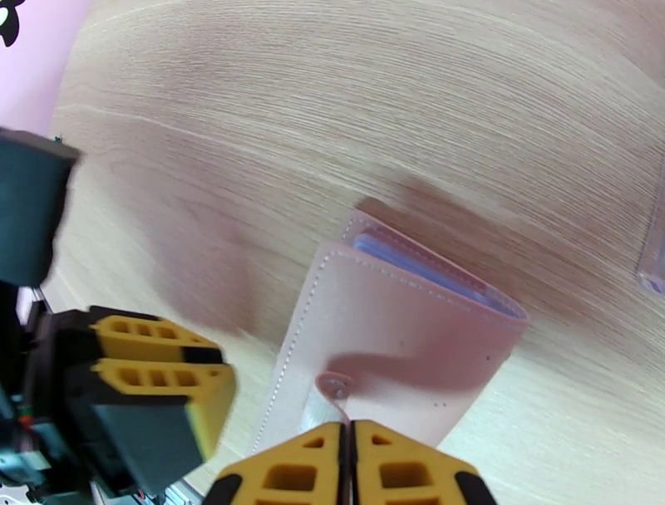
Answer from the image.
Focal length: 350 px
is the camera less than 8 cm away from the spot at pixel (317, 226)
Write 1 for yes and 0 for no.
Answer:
0
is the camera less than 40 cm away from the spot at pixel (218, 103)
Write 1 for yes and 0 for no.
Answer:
1
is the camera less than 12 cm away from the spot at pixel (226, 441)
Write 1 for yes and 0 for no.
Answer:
0
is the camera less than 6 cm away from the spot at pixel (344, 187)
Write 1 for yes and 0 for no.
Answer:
0
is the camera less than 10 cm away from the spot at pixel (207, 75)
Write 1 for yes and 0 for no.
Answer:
0
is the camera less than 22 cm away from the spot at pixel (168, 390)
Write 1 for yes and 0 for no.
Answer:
1
